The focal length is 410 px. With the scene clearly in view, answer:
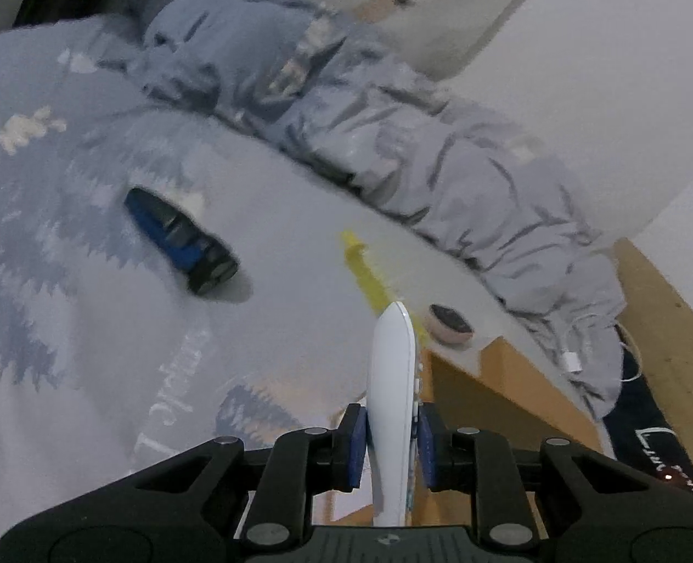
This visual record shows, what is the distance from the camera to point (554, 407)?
1.919 ft

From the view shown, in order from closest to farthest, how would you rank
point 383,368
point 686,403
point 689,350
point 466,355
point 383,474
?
point 383,474, point 383,368, point 466,355, point 686,403, point 689,350

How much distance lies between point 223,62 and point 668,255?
1.632 m

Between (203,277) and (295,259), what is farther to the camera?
(295,259)

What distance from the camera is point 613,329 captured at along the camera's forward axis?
1038 millimetres

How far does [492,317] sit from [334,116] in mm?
529

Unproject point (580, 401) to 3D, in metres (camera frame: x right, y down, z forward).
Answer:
(0.578, 0.293, 0.869)

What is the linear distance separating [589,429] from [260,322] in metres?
0.618

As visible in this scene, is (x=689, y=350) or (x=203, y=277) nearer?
(x=203, y=277)

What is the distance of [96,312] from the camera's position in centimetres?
27.9

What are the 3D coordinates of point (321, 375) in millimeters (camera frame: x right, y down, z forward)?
(-25, 91, 393)

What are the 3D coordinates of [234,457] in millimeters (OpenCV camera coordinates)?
(-27, 40, 88)

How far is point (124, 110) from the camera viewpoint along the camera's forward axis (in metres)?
0.501

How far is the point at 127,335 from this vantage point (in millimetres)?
284

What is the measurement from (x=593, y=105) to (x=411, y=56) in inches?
27.08

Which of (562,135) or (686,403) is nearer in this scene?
(686,403)

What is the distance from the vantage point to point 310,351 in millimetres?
408

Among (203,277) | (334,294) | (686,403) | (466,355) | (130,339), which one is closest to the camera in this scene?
(130,339)

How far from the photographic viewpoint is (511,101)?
1.214 metres

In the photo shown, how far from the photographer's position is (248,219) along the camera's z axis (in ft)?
1.670

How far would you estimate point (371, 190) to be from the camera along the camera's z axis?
77.6cm

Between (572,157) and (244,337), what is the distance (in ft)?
4.623

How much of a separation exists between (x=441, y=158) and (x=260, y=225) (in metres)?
0.544
